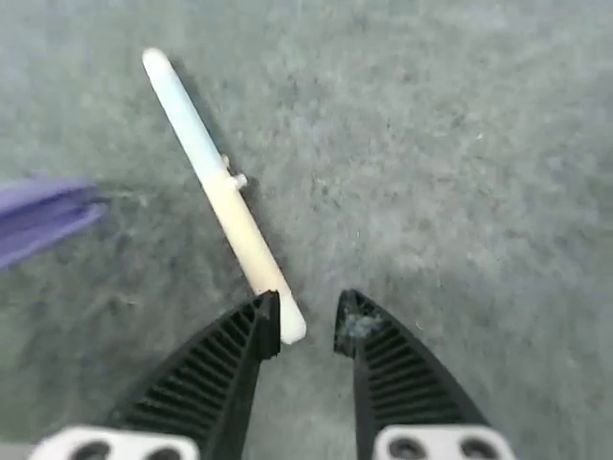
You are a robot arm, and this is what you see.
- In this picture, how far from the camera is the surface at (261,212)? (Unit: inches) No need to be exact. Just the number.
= 7
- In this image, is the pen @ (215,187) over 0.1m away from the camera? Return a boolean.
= True
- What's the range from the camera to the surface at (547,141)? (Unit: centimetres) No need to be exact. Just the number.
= 17
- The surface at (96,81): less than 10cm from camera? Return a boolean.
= False
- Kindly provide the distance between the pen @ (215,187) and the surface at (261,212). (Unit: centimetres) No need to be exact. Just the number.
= 2
